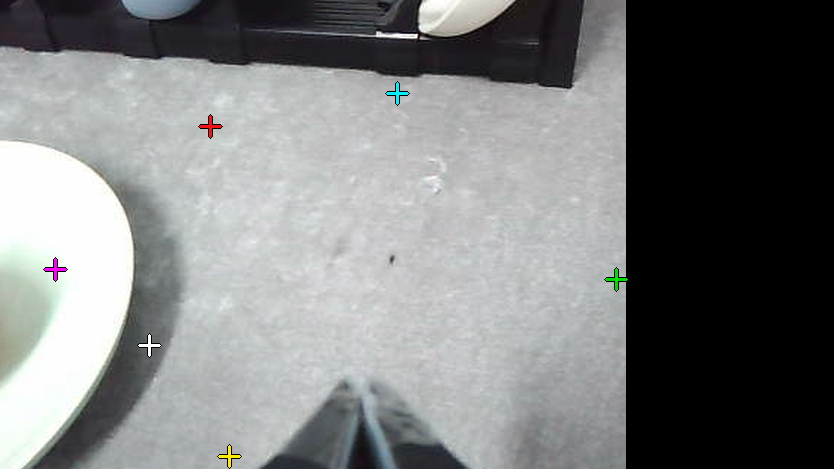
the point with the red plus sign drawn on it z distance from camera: 36.2 cm
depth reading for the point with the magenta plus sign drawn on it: 32.1 cm
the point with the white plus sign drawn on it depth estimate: 28.8 cm
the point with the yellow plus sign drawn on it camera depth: 25.1 cm
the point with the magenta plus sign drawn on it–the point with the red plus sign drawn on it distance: 10.7 cm
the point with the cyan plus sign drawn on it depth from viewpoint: 35.1 cm
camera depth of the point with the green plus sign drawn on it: 26.2 cm
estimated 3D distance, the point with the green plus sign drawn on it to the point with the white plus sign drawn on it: 19.6 cm
